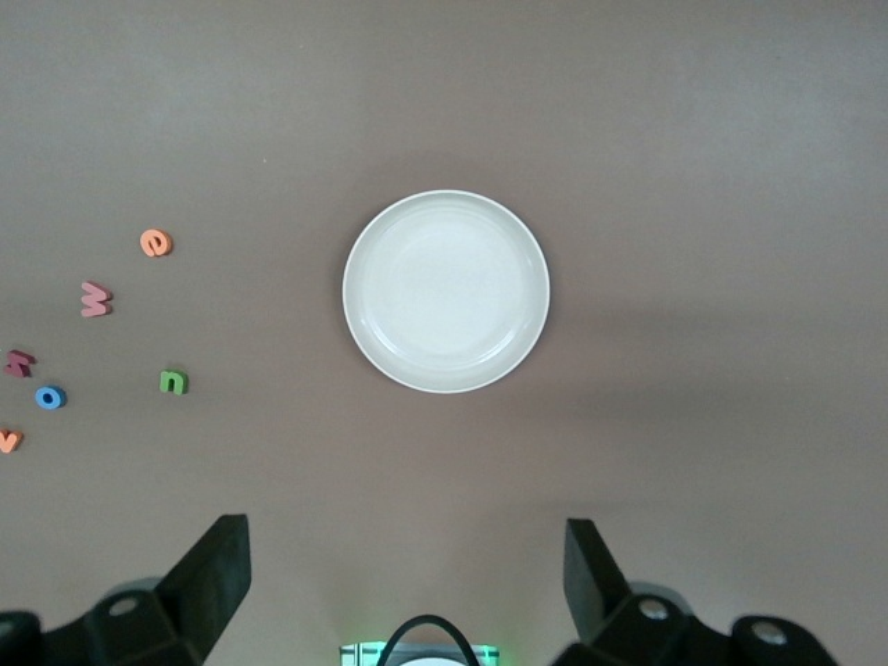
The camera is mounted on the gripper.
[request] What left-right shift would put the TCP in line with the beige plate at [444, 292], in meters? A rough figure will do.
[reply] right 0.01 meters
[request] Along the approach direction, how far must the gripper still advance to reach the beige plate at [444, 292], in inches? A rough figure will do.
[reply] 15 inches
